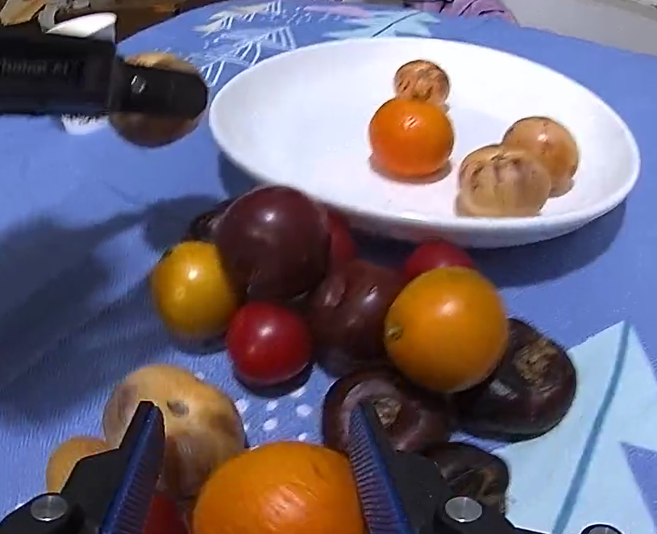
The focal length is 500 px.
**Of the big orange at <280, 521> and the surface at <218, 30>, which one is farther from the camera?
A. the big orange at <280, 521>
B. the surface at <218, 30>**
B

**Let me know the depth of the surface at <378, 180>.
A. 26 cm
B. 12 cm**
A

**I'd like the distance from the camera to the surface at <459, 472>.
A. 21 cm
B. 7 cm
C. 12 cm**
C

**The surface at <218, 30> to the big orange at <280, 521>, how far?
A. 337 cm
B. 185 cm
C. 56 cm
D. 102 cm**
C

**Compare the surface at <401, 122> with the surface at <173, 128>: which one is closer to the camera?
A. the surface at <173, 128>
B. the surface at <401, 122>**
A

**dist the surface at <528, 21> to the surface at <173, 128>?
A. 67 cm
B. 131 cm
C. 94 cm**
B

